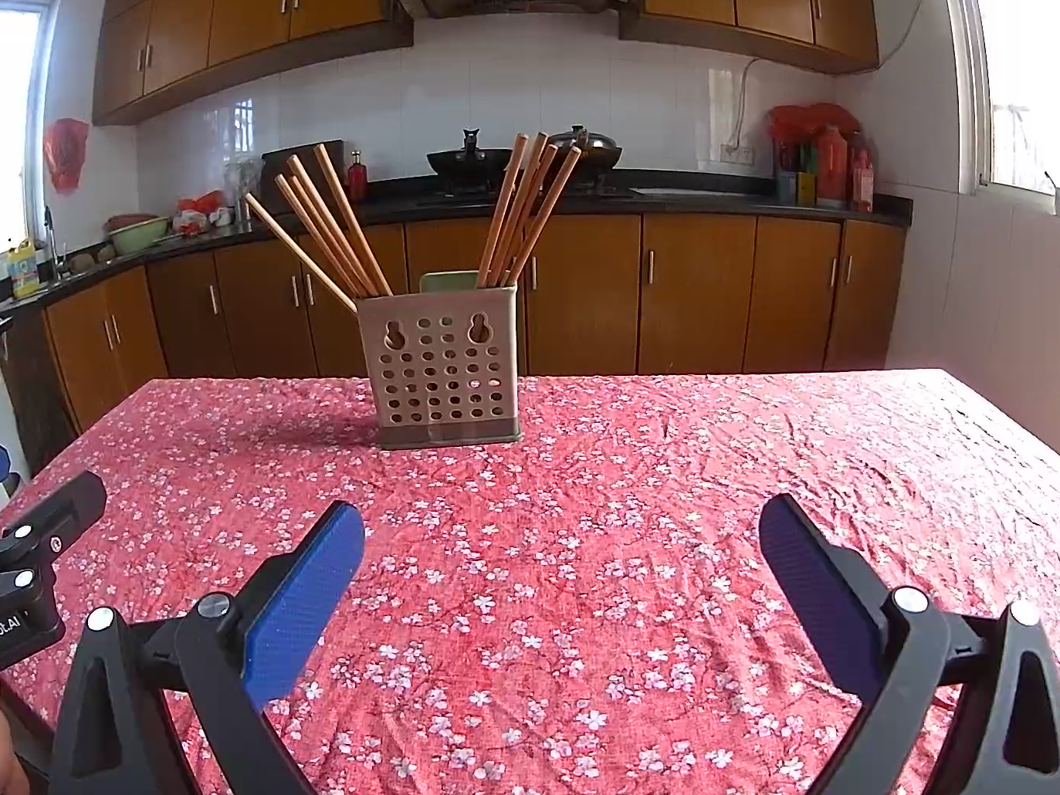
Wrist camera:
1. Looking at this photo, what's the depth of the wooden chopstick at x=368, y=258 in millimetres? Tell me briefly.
The wooden chopstick at x=368, y=258 lies at roughly 333 millimeters from the camera.
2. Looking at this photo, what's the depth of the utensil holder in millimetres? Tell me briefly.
The utensil holder lies at roughly 385 millimeters from the camera.
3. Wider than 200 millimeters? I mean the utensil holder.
no
